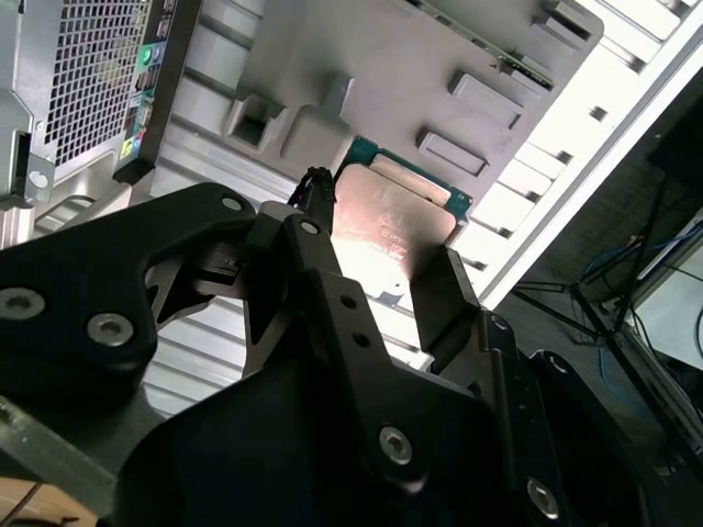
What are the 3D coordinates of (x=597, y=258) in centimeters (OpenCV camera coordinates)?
(77.2, -0.5, 135.1)

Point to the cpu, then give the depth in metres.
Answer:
(390,220), 0.151 metres

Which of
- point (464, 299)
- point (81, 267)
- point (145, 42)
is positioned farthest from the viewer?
point (145, 42)

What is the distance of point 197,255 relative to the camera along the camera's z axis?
0.338ft

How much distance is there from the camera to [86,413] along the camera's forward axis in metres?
0.063

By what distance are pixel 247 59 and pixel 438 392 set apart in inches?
12.04

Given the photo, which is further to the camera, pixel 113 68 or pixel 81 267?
pixel 113 68

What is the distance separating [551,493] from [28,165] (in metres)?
0.251

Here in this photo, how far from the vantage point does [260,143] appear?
12.29 inches

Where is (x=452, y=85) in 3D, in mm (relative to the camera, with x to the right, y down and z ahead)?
(76, -130, 322)

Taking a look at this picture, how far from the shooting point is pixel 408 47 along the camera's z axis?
312 mm

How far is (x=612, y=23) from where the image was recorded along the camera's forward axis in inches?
11.91

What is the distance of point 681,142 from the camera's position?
1.130 m

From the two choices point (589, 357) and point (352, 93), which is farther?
point (589, 357)

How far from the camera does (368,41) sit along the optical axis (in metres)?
0.311

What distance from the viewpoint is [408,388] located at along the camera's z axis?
0.279ft

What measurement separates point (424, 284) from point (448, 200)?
3.1 centimetres

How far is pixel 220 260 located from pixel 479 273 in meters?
0.348
